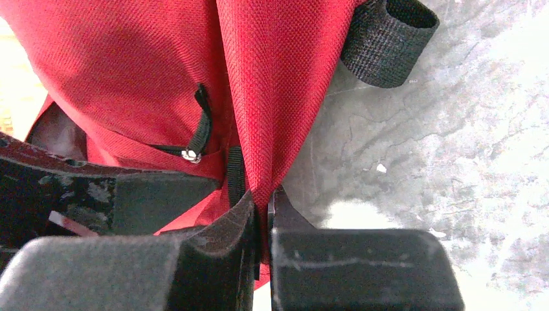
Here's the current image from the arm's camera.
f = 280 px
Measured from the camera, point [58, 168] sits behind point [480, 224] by 1.5 inches.
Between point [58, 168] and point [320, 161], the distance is 5.4 inches.
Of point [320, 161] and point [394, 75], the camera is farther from point [320, 161].
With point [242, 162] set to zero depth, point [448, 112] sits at -2.0 inches.
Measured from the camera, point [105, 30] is 5.0 inches away.
